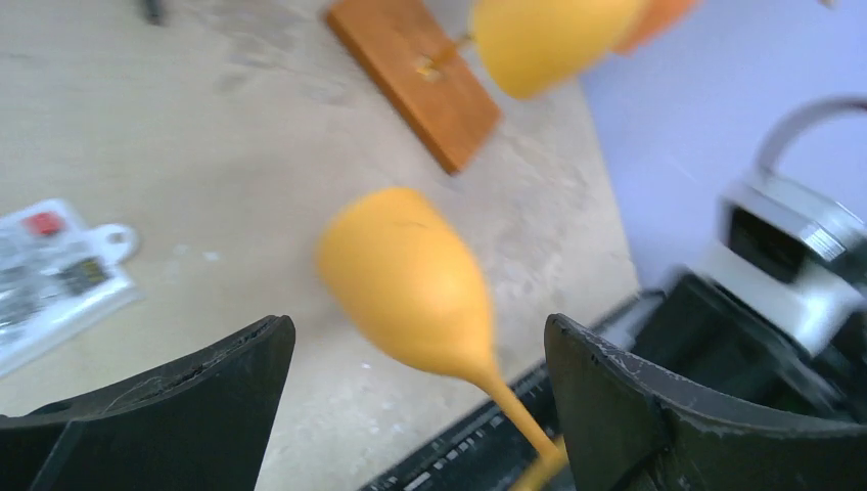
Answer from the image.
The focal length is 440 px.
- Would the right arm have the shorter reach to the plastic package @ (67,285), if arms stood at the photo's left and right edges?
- no
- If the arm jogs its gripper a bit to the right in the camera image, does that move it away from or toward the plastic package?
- away from
